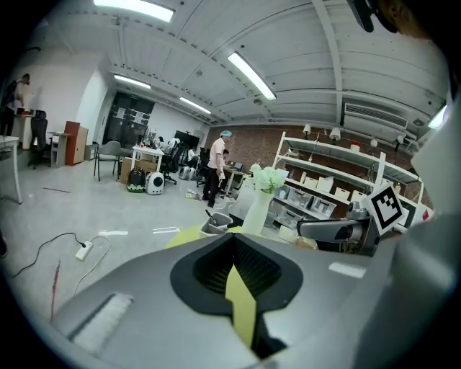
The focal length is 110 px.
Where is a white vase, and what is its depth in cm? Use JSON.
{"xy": [253, 223], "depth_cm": 44.5}
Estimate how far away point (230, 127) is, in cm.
446.1
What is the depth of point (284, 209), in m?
1.938
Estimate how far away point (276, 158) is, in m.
2.254
